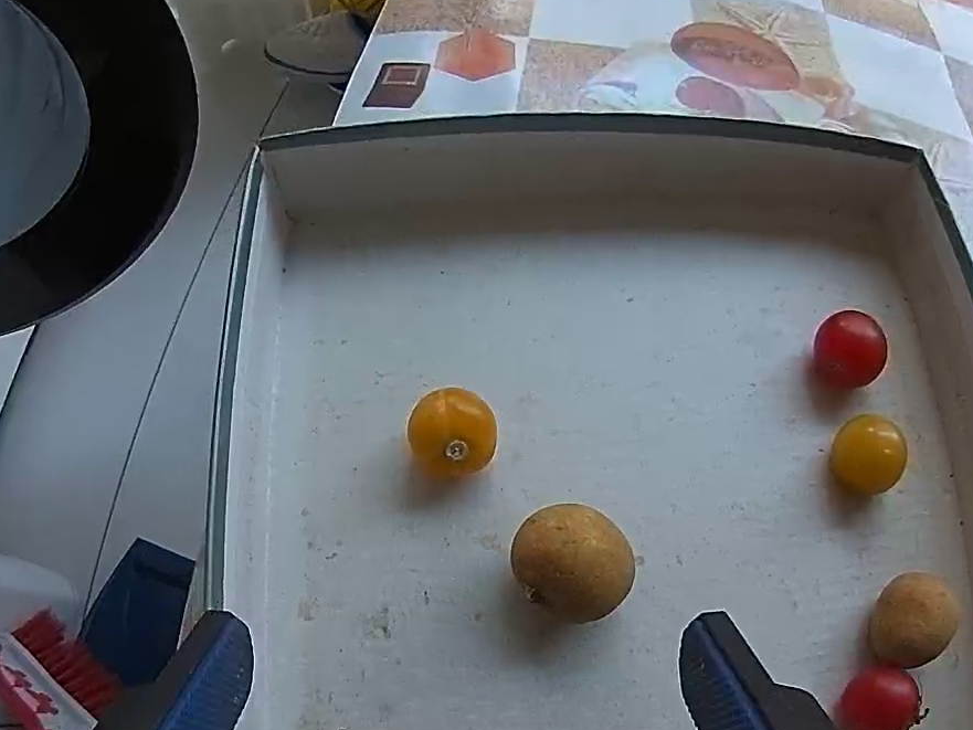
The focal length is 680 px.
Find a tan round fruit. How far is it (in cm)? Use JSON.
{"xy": [571, 559], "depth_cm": 14.5}
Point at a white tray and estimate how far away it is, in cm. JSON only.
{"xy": [633, 284], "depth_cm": 19.2}
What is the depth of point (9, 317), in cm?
57.2
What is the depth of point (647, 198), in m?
0.195
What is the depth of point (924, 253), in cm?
17.6
